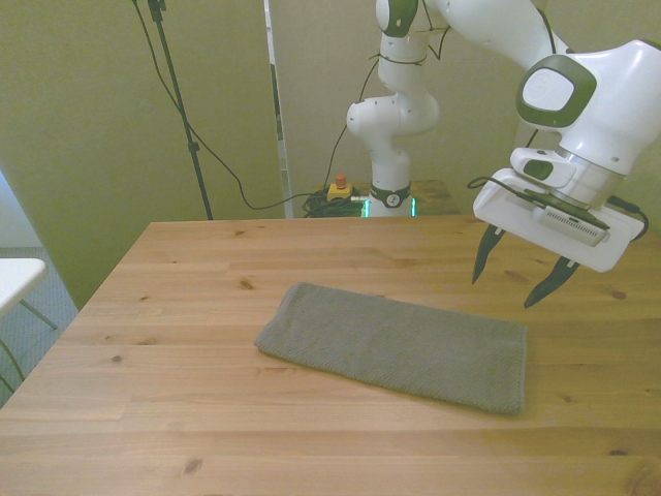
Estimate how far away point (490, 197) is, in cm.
54.7
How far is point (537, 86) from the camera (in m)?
0.520
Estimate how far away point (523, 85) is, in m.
0.541
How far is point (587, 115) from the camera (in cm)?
48.0
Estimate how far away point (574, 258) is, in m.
0.549
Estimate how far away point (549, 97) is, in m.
0.503
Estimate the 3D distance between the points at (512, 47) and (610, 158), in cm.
28.9
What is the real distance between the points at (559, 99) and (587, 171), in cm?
9.4
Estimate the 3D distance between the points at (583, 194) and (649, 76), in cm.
13.5
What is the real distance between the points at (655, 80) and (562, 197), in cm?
15.0
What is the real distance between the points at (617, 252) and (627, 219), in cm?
4.4
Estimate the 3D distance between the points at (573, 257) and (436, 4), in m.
0.498
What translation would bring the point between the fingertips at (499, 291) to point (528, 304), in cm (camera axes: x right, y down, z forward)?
3.5, 1.6, -1.7
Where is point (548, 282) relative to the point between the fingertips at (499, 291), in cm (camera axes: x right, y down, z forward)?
5.4, -1.7, -3.9
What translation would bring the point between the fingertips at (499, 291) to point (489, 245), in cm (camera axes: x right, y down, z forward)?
-2.9, -7.0, -3.4
